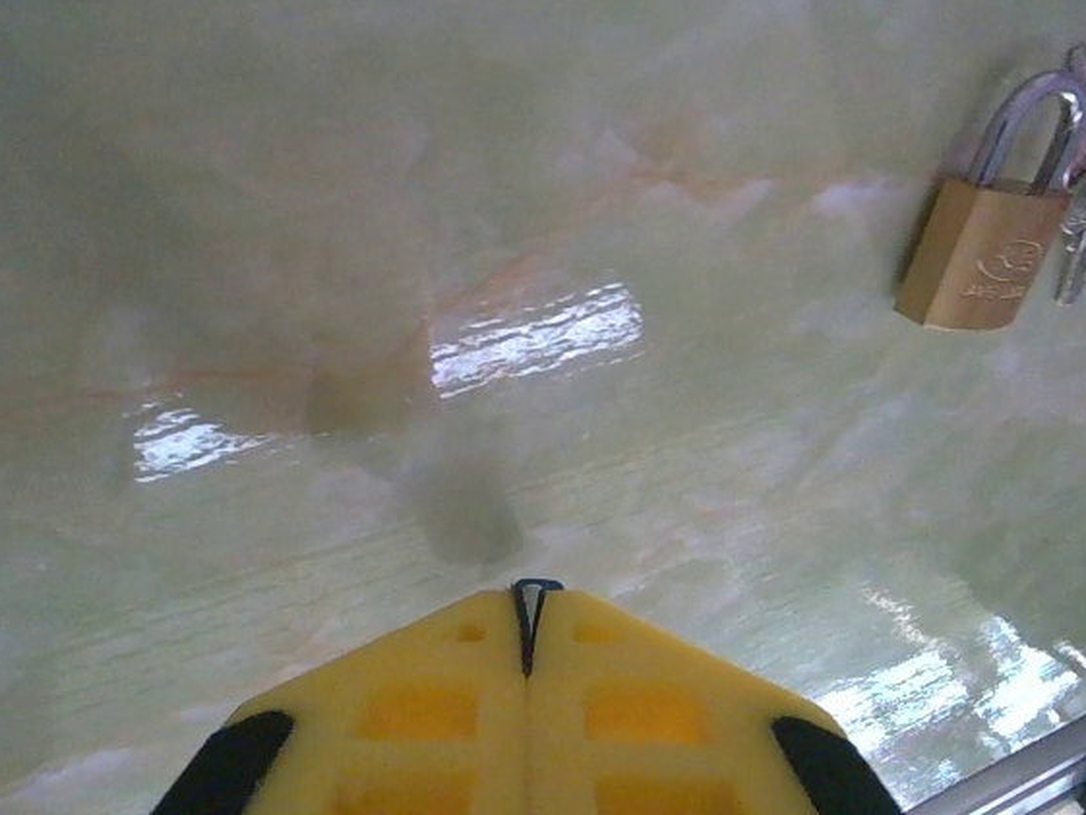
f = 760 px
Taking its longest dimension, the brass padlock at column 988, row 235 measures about 42 mm.
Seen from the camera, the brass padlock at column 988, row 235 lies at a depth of 123 mm.
